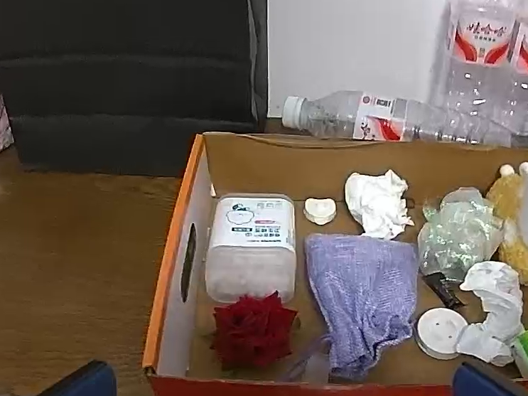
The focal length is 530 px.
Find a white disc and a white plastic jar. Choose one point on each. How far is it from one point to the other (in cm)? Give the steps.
White disc: pixel (442, 333), depth ≈ 36.1 cm
White plastic jar: pixel (249, 248), depth ≈ 37.2 cm
Offset in the image plane ≈ 14.9 cm
Depth offset = 37.2 − 36.1 = 1.1 cm
Straight-line distance = √(offset in the image plane² + depth offset²) = √(14.9² + 1.1²) = 14.9 cm
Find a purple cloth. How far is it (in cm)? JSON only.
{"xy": [363, 298], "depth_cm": 34.9}
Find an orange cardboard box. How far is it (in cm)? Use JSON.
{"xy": [175, 256], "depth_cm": 33.5}
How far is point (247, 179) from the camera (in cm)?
45.3
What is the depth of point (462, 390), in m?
0.13
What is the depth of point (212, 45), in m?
0.40
